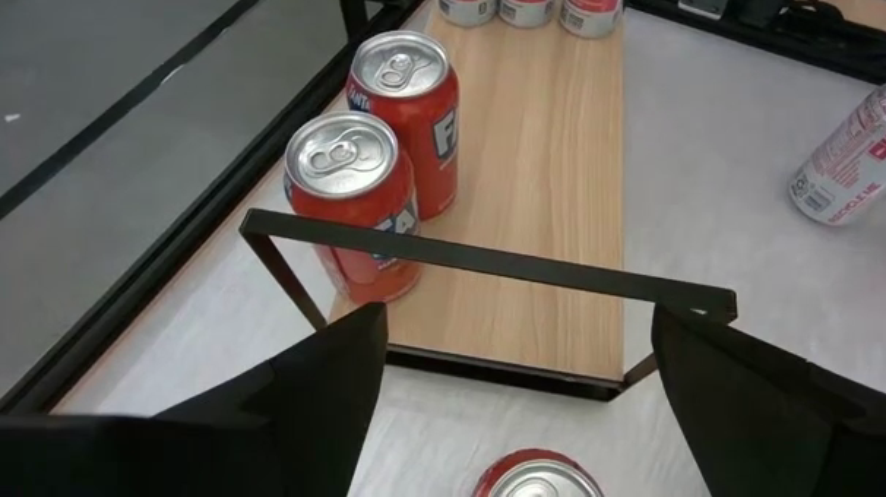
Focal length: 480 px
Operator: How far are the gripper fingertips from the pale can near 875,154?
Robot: roughly 38.0 centimeters
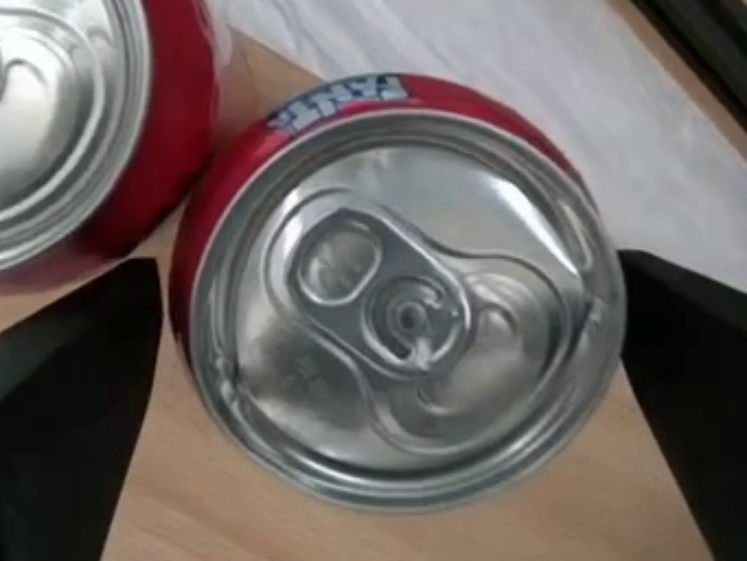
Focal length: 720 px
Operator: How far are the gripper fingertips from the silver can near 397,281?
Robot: roughly 1.9 centimeters
